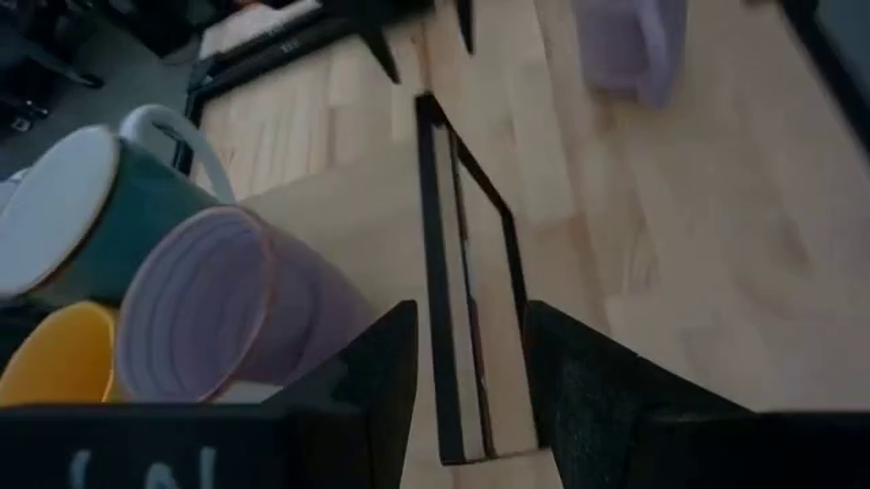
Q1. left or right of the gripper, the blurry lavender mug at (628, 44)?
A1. Right, as far as I can tell.

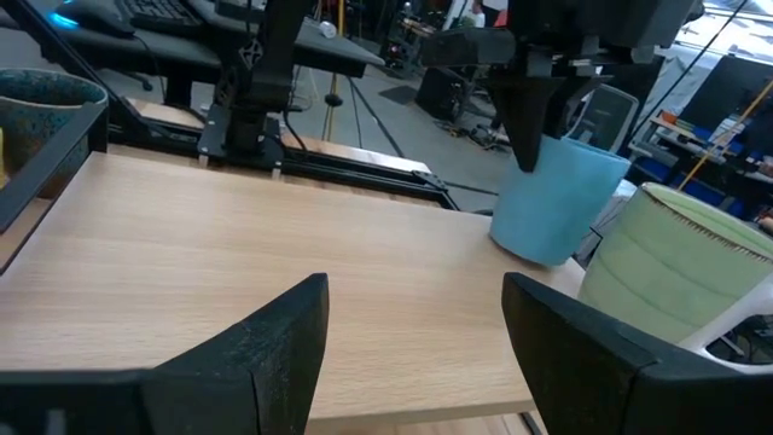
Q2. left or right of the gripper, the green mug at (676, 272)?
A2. Right, as far as I can tell.

